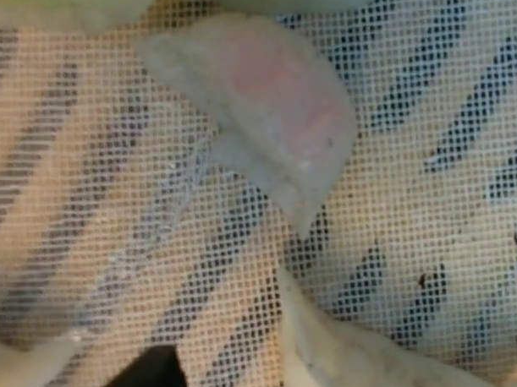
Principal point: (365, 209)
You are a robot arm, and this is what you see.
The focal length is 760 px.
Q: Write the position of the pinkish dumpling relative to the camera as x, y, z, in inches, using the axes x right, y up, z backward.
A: [-0.6, 0.7, -5.2]
